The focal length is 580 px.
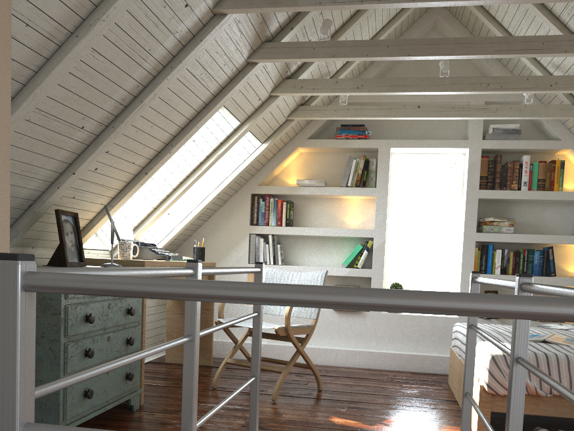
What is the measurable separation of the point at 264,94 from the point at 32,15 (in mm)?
1956

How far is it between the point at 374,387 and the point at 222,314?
1.16 metres

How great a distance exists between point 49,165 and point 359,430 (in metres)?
1.91

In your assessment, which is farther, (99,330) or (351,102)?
(351,102)

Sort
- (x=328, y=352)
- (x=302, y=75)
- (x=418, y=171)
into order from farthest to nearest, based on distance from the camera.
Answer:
(x=418, y=171), (x=328, y=352), (x=302, y=75)

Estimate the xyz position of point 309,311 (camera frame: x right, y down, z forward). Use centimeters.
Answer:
(15, 62, 372)

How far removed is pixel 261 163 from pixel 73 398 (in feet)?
9.20

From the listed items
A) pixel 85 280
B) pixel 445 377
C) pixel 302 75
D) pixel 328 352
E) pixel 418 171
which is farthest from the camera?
pixel 418 171

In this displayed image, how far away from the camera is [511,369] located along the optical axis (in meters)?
1.31

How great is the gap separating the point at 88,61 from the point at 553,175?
11.8ft

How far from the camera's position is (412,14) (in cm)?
460

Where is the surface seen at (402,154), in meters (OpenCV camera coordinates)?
(0.96, -0.49, 4.92)

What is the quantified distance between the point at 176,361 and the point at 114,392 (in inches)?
67.2

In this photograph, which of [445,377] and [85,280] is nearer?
[85,280]

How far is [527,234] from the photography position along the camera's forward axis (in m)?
4.50

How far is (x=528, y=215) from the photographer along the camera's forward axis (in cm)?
471

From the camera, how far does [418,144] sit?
4708 millimetres

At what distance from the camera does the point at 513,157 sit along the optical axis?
477cm

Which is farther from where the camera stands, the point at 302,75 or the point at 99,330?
the point at 302,75

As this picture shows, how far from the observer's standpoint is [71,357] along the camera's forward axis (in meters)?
2.35

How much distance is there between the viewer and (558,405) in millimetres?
2688

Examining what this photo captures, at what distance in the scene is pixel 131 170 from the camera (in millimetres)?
3200

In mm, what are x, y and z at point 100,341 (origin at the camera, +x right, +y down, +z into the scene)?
(-856, 572, 2585)
